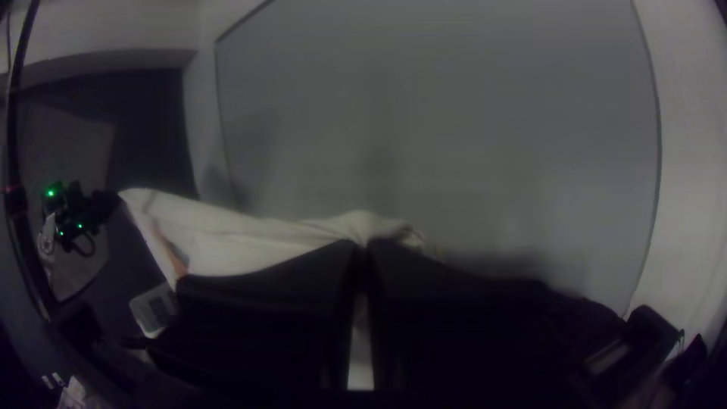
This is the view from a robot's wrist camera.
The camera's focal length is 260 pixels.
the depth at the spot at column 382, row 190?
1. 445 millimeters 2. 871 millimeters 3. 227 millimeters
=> 2.
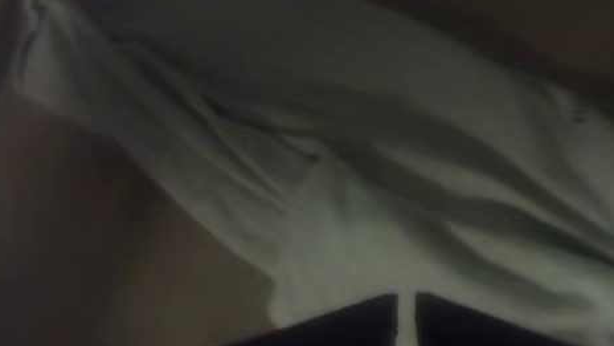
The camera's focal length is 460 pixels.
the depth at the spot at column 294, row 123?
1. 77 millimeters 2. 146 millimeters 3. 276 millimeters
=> 3.
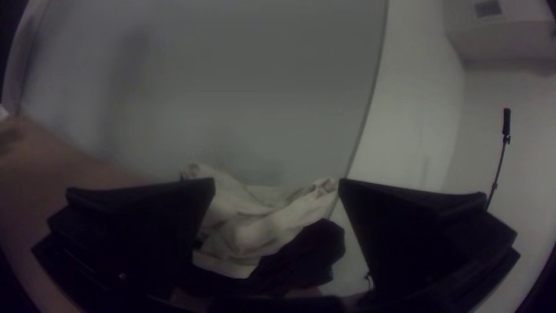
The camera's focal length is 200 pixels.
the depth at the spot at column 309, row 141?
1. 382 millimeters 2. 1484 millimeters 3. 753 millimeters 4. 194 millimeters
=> 3.
